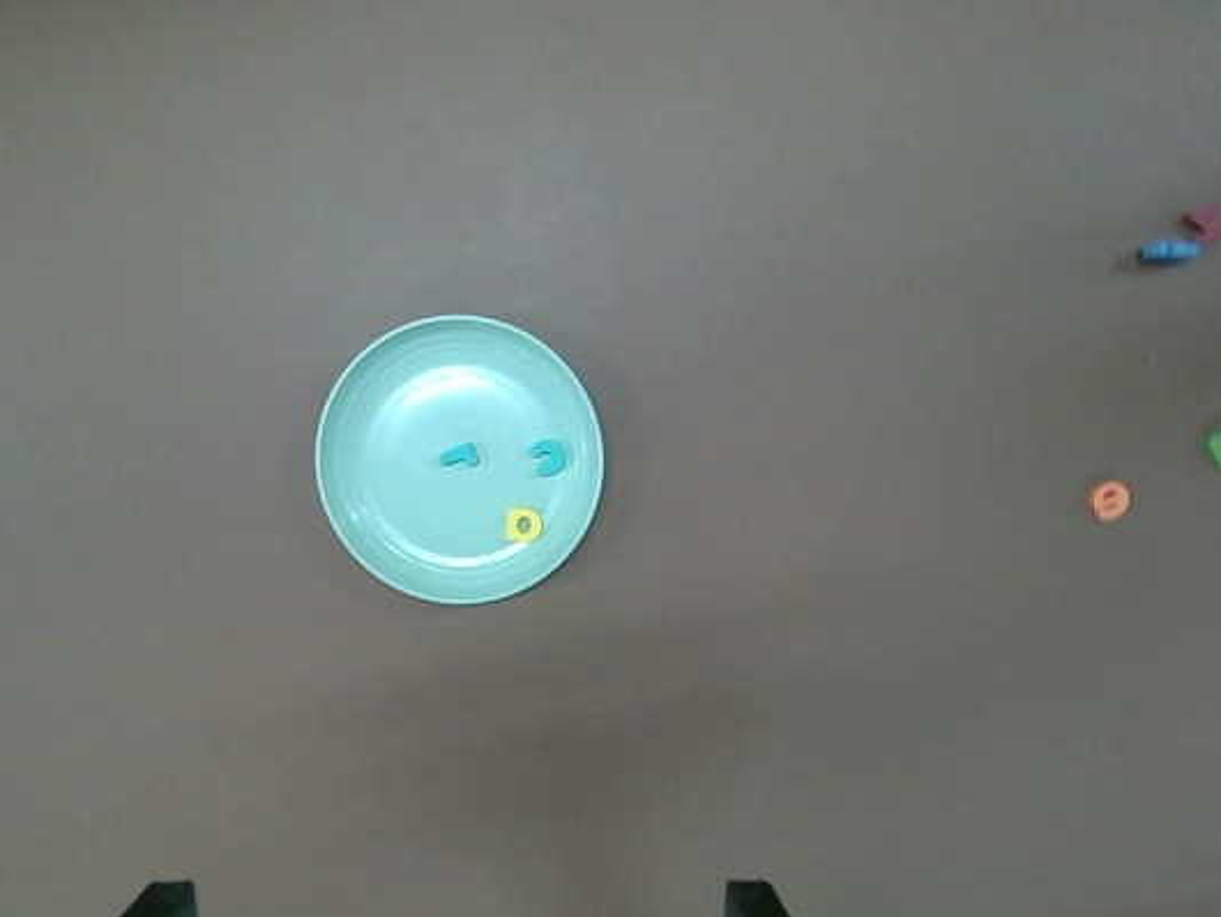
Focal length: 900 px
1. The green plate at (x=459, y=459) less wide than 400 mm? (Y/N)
Y
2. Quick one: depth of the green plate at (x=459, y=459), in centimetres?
63
